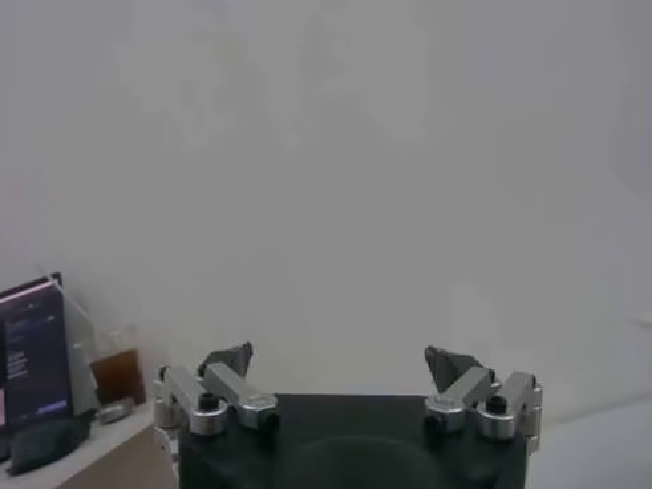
> Between the surface at x=368, y=302 and the surface at x=651, y=266, how far is it? Tell me briefly.
About 40.3 centimetres, straight-line.
> Depth of the surface at x=300, y=95 from the viewer? Tell me briefly.
Depth: 71.3 centimetres.
> Work out how far the surface at x=368, y=302 is from the camera's viewpoint. Tell me briefly.
Somewhere near 68.8 centimetres.
